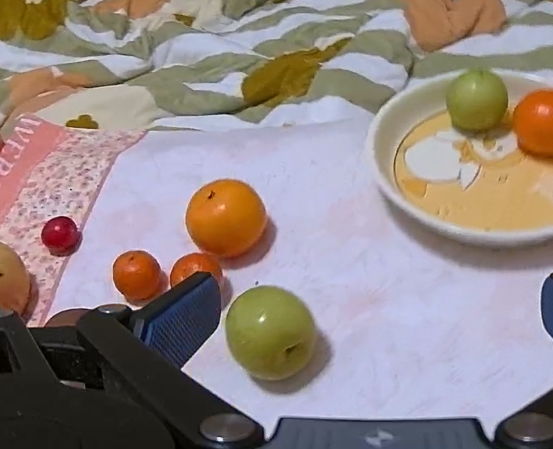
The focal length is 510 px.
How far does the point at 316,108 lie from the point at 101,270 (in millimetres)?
440

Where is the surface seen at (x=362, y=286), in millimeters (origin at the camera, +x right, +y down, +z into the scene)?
(57, 42, 343)

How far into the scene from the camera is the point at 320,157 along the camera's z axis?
0.441 meters

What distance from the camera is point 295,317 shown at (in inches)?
11.29

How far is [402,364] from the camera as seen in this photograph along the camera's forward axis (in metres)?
0.297

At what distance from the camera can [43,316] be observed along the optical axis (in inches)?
15.06

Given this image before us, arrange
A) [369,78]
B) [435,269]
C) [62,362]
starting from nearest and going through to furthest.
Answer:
[62,362] < [435,269] < [369,78]

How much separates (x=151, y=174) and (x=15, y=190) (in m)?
0.171

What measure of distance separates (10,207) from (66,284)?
14.7 cm

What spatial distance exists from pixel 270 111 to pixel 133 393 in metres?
0.789

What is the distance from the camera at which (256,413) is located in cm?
29.7

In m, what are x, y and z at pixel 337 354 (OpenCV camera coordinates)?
(0.035, 0.080, 0.312)

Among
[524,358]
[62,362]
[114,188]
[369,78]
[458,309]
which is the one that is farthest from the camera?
[369,78]

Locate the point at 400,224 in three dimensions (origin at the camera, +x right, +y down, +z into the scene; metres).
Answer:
(0.090, 0.000, 0.372)

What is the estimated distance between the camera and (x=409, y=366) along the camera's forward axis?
0.295m

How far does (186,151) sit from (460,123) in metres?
0.254

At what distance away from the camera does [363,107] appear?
738 millimetres

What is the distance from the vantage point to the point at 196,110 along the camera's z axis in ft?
2.861

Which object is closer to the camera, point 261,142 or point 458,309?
point 458,309

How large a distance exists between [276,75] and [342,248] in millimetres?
555

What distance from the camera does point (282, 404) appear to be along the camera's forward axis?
0.298 m

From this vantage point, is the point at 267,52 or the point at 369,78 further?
the point at 267,52

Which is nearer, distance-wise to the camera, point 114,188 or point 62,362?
point 62,362
